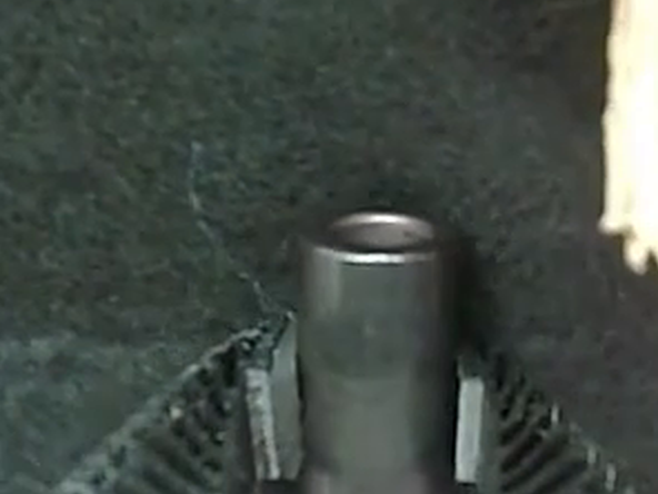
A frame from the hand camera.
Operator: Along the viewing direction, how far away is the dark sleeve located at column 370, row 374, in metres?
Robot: 0.119
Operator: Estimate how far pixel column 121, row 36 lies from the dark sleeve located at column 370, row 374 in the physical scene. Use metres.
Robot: 0.055
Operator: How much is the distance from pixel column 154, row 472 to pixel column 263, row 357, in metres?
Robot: 0.025
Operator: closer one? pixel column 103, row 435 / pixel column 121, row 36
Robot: pixel column 121, row 36
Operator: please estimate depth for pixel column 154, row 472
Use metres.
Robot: 0.103
